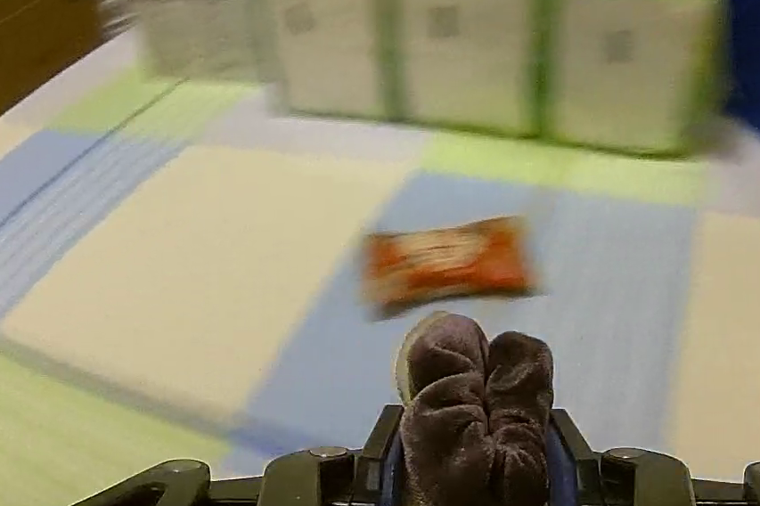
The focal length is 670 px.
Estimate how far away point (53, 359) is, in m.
0.241
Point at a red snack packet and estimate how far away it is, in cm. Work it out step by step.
Pixel: (473, 257)
Opposite edges: (363, 273), (524, 254)
Size in pixels = sqrt((524 - 363)^2 + (273 - 254)^2) = 162 px
Physical size: about 6.6 cm
Depth = focal length * physical size / size in pixels = 670 * 6.6 / 162 = 27.3 cm
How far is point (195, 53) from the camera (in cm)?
42.4
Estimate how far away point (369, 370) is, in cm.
23.9
